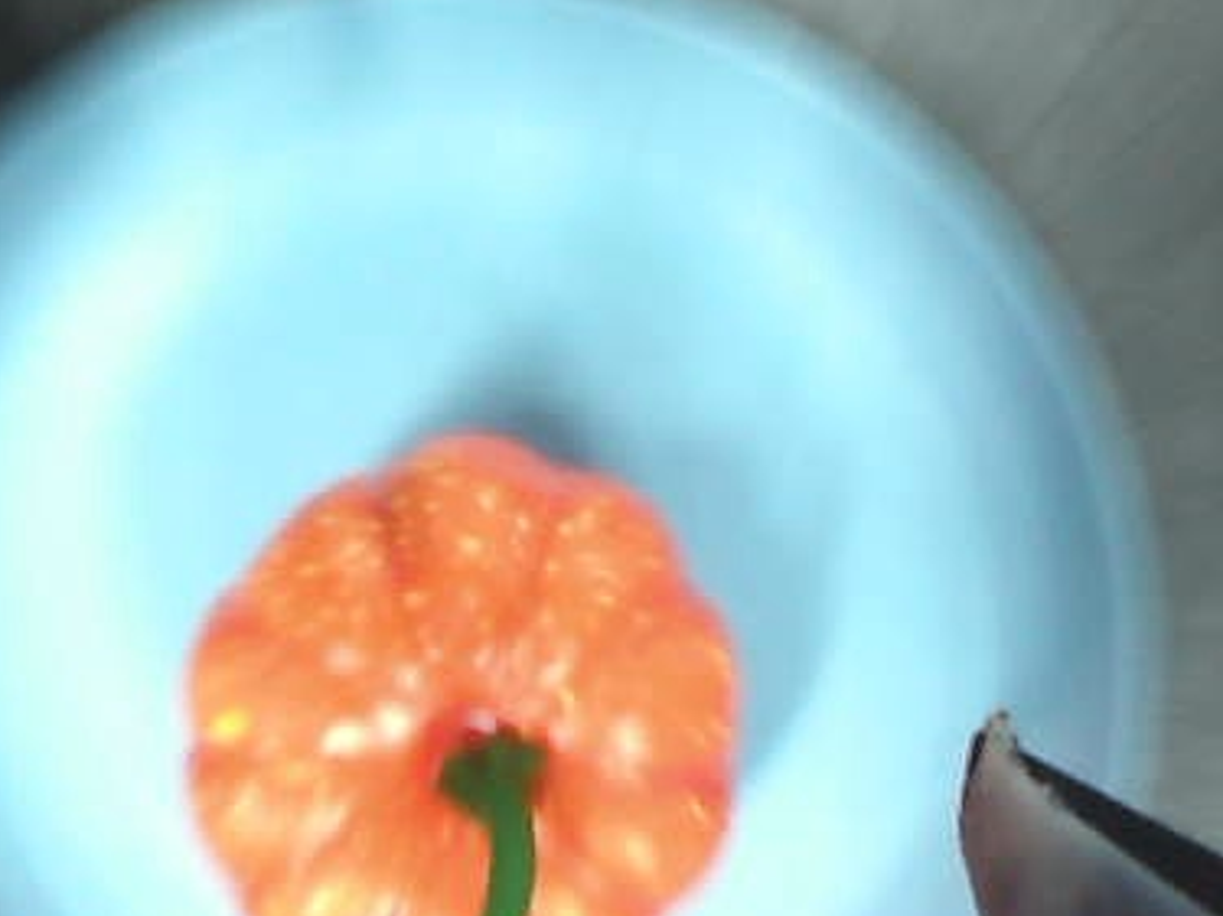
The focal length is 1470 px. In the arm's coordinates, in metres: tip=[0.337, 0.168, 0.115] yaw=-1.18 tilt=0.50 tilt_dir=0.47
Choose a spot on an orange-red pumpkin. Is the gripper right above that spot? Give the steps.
Orange-red pumpkin: at (468, 725)
Where the gripper would land: (481, 747)
Error right in the image ≈ -0.002 m
Error up in the image ≈ 0.003 m
Image right, in the arm's axes = (cos(yaw), sin(yaw)) = (cos(-1.18), sin(-1.18)) = (0.381, -0.925)
Image up, in the arm's axes = (-sin(yaw), cos(yaw)) = (0.925, 0.381)
Move = error right × image right + error up × image up = -0.002 × (0.381, -0.925) + 0.003 × (0.925, 0.381) = (0.002, 0.003) m
Goal = tip + move = (0.337, 0.168) + (0.002, 0.003) = (0.339, 0.171) m
Distance to move = √(0.002² + 0.003²) = 0.004 m
Lined up (within 0.02 m)? 0.004 < 0.02, so yes
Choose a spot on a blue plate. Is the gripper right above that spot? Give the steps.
Blue plate: at (383, 236)
Where the gripper would land: (481, 747)
Error right in the image ≈ -0.018 m
Error up in the image ≈ 0.080 m
Image right, in the arm's axes = (cos(yaw), sin(yaw)) = (cos(-1.18), sin(-1.18)) = (0.381, -0.925)
Image up, in the arm's axes = (-sin(yaw), cos(yaw)) = (0.925, 0.381)
Move = error right × image right + error up × image up = -0.018 × (0.381, -0.925) + 0.080 × (0.925, 0.381) = (0.067, 0.047) m
Goal = tip + move = (0.337, 0.168) + (0.067, 0.047) = (0.404, 0.215) m
Distance to move = √(0.067² + 0.047²) = 0.082 m
Lined up (within 0.02 m)? 0.082 ≥ 0.02, so no
